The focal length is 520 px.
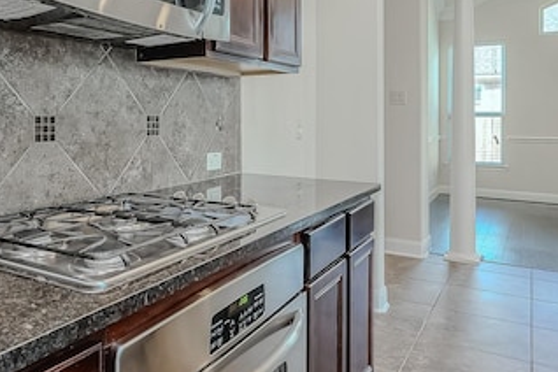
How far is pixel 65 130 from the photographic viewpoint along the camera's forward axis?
148 cm

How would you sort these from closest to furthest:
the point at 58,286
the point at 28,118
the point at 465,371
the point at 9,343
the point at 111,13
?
the point at 9,343
the point at 58,286
the point at 111,13
the point at 28,118
the point at 465,371

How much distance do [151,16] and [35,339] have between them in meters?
0.85

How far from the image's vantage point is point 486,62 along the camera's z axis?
24.8ft

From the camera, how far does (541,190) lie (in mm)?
7470

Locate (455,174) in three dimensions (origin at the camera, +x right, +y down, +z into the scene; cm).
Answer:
(139, -12, 446)

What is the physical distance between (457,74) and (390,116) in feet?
2.00

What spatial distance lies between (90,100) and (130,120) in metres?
0.21

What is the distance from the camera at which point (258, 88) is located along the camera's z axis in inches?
103

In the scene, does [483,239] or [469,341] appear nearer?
[469,341]

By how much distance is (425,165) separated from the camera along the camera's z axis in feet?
14.3

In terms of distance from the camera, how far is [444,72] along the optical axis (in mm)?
7969

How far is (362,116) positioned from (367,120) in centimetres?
4

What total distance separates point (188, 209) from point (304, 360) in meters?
0.54

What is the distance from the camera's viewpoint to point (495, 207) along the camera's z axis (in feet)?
22.8

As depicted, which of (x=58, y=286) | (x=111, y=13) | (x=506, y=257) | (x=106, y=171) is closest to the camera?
(x=58, y=286)

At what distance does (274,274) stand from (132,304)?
559 millimetres

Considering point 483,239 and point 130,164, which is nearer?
point 130,164

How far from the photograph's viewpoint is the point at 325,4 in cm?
314

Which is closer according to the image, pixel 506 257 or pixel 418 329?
pixel 418 329

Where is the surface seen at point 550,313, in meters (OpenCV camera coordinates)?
(1.55, 0.71, 3.45)

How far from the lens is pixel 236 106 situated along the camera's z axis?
7.98 ft

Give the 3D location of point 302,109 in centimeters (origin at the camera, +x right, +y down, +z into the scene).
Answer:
(13, -45, 302)
